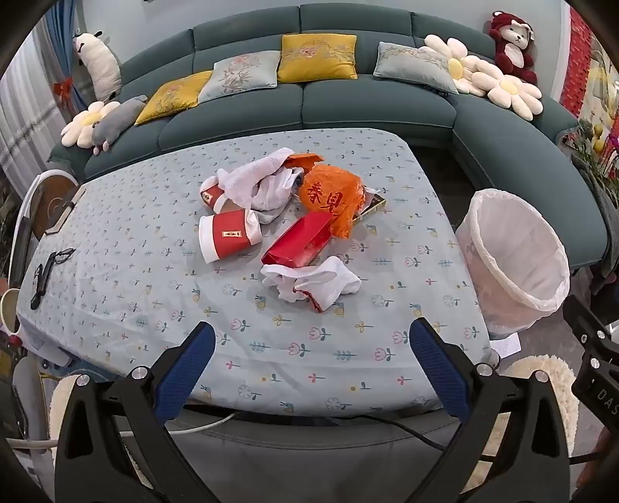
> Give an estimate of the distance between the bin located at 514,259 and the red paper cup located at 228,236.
57.9 centimeters.
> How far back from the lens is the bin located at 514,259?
39.0 centimeters.
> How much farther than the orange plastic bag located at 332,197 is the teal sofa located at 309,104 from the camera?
51.7 centimeters.
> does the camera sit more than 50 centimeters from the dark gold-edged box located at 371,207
No.
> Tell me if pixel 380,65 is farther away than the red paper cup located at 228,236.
Yes.
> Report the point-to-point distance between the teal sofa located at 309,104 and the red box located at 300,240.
81.0 centimeters.
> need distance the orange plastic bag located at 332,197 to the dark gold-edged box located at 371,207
7.1 centimeters.
